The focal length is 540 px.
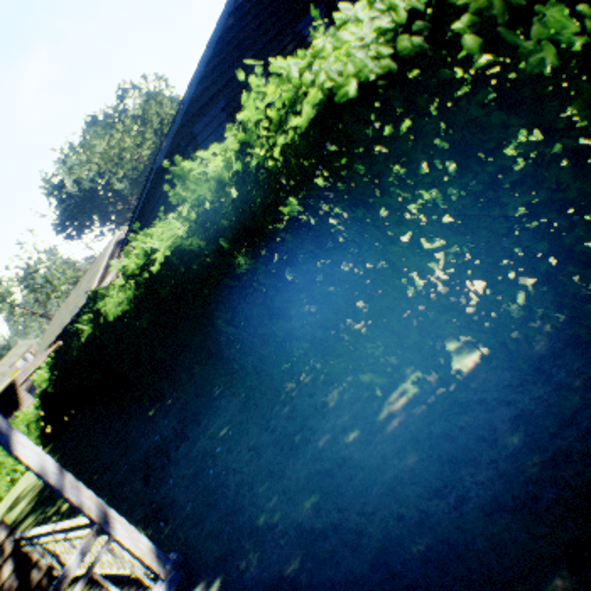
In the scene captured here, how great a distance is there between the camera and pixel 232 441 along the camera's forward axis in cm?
836

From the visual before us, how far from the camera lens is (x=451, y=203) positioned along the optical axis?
3.23m

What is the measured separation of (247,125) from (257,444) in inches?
202

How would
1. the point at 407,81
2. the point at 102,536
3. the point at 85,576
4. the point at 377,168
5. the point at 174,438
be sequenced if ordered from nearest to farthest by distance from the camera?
the point at 407,81, the point at 377,168, the point at 85,576, the point at 102,536, the point at 174,438

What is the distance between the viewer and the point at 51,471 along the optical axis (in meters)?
5.93

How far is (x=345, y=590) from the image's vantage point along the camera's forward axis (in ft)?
14.2

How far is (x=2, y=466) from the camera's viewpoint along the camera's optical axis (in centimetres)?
2797

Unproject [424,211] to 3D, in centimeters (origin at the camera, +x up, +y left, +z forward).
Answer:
(53, -78, 334)

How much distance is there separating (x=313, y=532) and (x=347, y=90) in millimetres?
4117

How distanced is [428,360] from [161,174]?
14848 millimetres

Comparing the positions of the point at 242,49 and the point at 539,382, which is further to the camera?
the point at 242,49

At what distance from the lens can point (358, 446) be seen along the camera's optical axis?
557 cm

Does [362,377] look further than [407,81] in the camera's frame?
Yes

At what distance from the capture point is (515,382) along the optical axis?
4.49 metres

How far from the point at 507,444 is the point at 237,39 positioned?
14998 millimetres

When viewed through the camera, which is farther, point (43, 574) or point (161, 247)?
point (43, 574)

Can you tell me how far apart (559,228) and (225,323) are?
416 cm

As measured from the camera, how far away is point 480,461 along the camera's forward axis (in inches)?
165

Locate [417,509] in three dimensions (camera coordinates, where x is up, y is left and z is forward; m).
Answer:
(-1.57, -0.89, 4.34)

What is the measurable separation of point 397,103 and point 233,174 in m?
2.14

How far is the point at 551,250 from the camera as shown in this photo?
11.6ft

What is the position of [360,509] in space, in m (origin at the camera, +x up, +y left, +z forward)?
(-1.77, -0.53, 4.87)

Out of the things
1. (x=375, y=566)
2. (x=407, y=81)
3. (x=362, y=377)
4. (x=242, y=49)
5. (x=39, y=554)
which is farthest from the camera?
(x=242, y=49)
